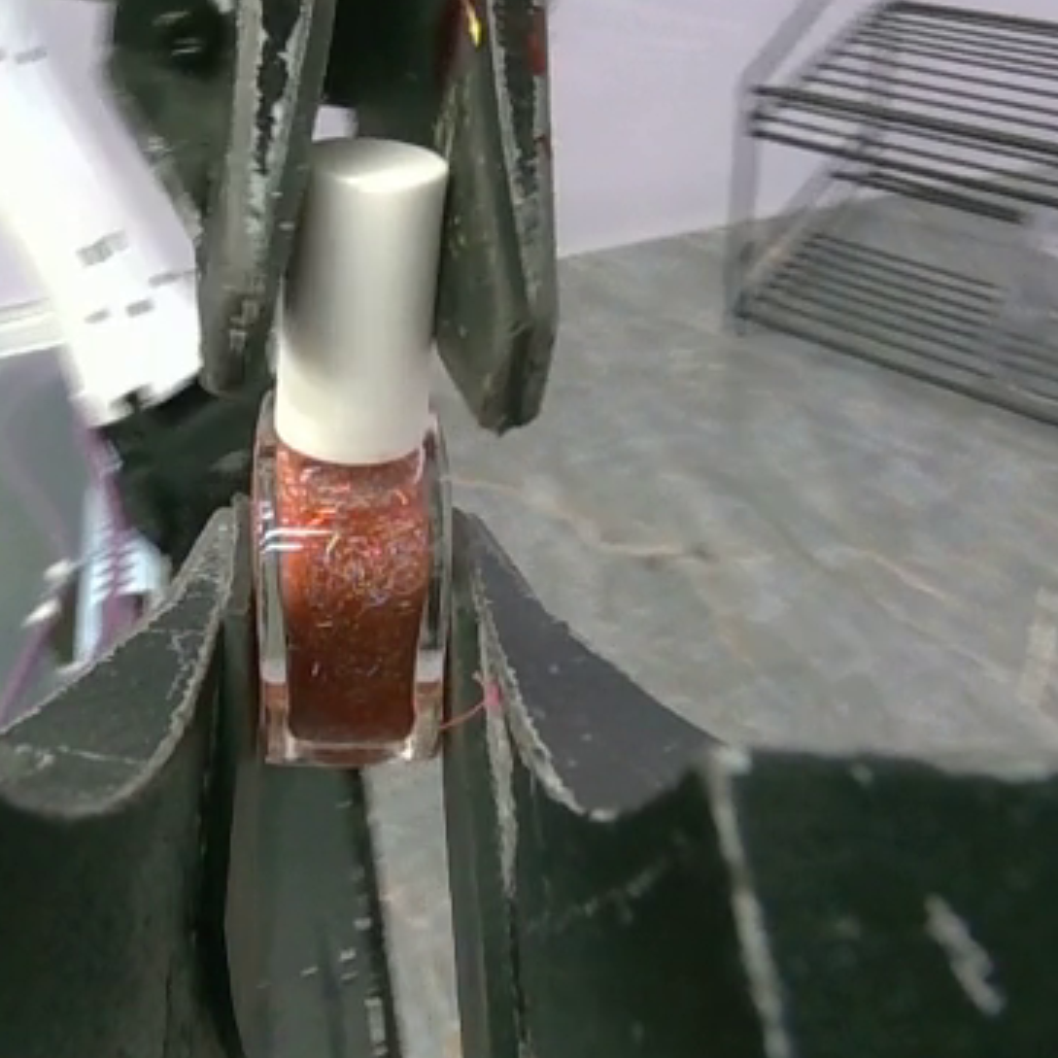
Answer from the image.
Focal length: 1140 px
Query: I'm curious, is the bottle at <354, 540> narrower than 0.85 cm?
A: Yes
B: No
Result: B
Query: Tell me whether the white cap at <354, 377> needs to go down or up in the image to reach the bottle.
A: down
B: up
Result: A
